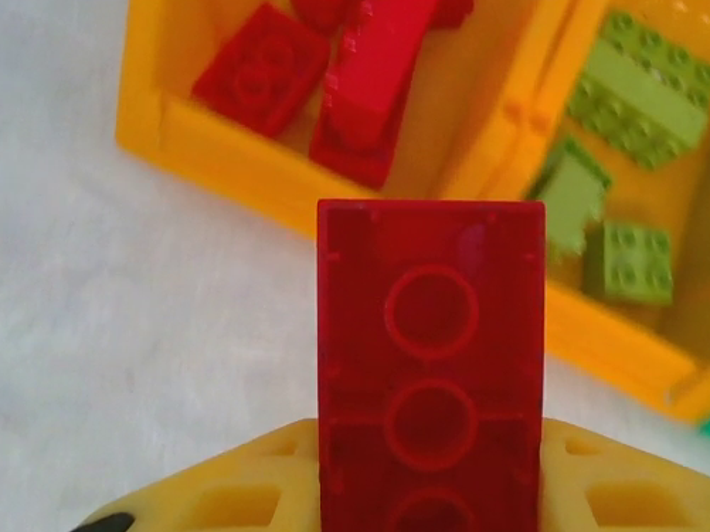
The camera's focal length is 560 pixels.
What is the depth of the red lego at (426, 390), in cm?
7.3
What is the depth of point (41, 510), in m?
0.189
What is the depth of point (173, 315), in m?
0.212
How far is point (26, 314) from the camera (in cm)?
20.1
